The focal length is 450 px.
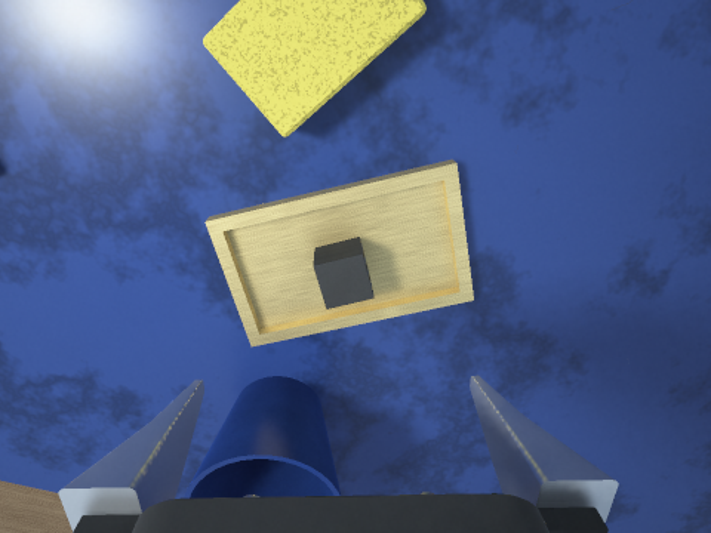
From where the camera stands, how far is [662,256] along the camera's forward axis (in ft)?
0.962

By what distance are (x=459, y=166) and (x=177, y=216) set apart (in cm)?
16.9

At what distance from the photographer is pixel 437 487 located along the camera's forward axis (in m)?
0.368

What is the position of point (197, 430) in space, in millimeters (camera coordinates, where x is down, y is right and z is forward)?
(122, -118, 331)

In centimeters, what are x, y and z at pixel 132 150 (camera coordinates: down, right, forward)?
(-6.5, -12.5, 24.7)

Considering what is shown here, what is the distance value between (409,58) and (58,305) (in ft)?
0.862

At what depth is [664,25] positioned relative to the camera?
0.784 feet

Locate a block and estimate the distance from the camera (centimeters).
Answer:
(342, 273), 25.1 centimeters

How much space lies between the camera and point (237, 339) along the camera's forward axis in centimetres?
30.1

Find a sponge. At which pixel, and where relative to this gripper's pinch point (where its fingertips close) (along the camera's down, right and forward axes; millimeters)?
[304,49], offset (-136, -18, 64)

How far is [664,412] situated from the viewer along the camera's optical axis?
1.136ft

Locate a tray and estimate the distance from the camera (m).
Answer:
(391, 234), 0.273 m

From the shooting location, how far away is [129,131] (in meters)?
0.243

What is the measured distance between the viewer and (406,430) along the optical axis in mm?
341

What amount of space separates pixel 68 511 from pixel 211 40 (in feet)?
0.620

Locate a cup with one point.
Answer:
(274, 434)

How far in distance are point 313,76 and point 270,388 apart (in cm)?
19.6

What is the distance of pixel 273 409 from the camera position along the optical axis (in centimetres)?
27.5
